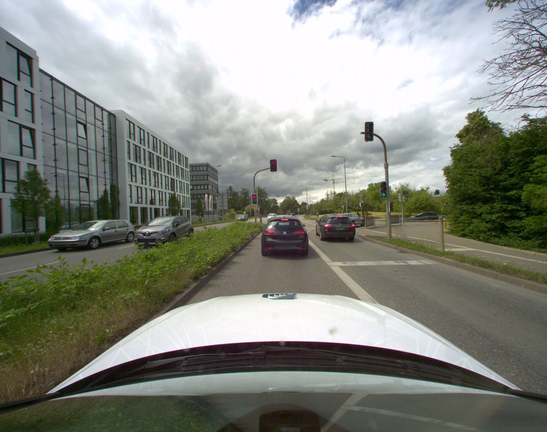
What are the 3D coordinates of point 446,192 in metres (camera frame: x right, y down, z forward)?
(10.41, -1.42, 12.53)

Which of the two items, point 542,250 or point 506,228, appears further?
point 506,228

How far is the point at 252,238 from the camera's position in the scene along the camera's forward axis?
41.6 feet

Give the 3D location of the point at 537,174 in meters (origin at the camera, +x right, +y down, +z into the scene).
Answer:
(10.00, -1.56, 7.83)

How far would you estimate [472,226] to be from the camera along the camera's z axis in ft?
36.1

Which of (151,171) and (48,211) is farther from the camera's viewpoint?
(151,171)

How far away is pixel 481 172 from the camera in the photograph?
10700 millimetres

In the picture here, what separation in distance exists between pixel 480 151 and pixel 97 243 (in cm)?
2137

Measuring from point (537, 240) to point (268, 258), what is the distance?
10.8 meters

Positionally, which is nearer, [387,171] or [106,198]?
[387,171]

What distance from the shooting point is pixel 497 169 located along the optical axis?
1164 centimetres

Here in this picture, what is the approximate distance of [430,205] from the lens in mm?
42206

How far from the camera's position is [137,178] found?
119 feet

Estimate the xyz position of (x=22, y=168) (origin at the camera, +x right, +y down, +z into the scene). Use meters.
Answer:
(-23.44, -4.41, 19.94)

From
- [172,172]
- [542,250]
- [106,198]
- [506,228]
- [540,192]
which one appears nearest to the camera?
[540,192]

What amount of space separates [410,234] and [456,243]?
12.2 feet

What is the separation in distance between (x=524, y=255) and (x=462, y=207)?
6362mm

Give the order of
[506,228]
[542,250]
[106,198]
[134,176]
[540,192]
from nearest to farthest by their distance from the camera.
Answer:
[540,192] → [542,250] → [506,228] → [106,198] → [134,176]

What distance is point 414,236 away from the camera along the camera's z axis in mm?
12789

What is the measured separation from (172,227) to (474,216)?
1628 cm

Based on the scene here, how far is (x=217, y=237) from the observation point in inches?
360

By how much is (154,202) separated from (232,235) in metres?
37.9

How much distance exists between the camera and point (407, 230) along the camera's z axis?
1619 cm
